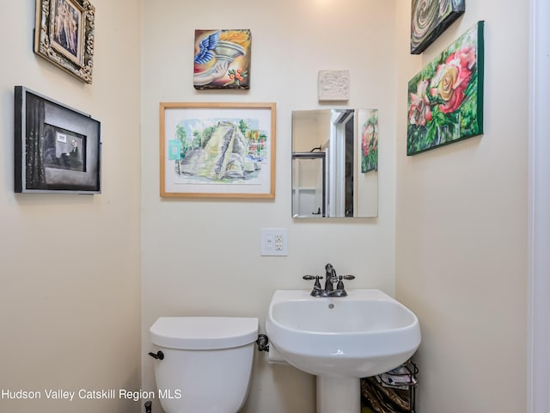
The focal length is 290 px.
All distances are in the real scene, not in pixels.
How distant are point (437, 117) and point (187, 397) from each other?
141cm

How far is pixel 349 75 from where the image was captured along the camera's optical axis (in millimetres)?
1372

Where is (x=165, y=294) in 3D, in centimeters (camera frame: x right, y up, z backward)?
(-54, -43, -141)

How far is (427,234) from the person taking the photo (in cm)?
111

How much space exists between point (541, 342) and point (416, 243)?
58 centimetres

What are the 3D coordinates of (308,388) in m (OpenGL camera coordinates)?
(0.16, -0.88, -1.39)

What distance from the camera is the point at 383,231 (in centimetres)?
140

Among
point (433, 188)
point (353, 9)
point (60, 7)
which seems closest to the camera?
point (60, 7)

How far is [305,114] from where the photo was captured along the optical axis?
4.49 feet

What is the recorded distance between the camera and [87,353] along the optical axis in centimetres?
102

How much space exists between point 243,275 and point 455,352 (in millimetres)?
883

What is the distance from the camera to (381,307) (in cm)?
124

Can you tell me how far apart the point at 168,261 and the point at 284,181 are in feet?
2.26

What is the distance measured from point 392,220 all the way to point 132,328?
52.4 inches

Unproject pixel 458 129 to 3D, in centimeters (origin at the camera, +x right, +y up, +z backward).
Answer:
(57, 24, -89)

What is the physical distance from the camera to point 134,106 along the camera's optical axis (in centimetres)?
133

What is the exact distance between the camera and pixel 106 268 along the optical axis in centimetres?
113

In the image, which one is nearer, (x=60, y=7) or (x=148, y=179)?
(x=60, y=7)

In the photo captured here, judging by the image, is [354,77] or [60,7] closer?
[60,7]

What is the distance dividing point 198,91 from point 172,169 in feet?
1.29

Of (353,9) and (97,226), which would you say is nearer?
(97,226)

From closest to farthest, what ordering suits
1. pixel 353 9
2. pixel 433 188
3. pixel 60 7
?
pixel 60 7
pixel 433 188
pixel 353 9

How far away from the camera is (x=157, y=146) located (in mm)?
1403
